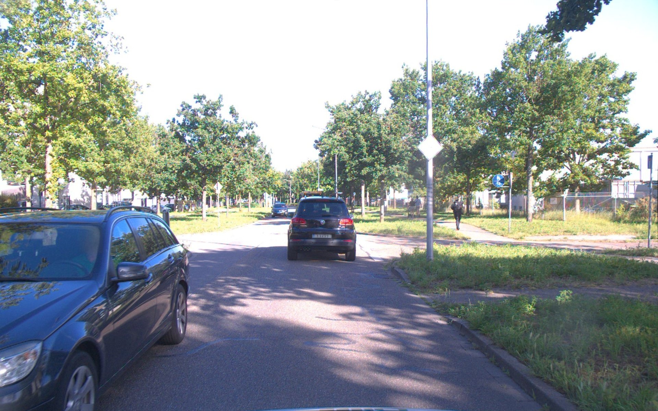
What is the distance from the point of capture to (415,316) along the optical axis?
767 centimetres

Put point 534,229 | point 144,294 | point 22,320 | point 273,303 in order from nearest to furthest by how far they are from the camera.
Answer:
point 22,320 < point 144,294 < point 273,303 < point 534,229

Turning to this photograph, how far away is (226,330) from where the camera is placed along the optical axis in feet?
22.1

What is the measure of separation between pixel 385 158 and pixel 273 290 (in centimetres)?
2595

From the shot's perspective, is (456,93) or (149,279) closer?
(149,279)

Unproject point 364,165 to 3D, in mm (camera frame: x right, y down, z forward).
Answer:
(1885, -2147, 34491)

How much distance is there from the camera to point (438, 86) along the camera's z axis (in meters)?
54.8

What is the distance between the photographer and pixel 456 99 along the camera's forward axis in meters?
52.5

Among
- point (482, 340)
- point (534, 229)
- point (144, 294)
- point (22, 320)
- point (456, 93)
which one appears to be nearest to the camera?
point (22, 320)

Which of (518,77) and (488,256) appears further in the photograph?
(518,77)

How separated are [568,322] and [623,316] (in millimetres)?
593

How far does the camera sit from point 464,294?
920 cm

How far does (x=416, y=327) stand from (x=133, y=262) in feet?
12.2

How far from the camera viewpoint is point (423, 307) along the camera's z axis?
8.26 metres

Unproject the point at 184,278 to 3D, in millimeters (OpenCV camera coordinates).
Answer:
(-1630, 793, 6029)

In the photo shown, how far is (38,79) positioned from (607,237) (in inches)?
903

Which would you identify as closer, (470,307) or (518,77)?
(470,307)

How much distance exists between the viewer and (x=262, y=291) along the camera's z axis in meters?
9.70

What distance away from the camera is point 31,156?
1311 inches

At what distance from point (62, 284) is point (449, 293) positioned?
5.53 meters

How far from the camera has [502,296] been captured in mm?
8724

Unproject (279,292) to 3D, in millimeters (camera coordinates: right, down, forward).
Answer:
(-937, 1477, 9461)

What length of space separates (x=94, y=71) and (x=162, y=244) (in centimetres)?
1197
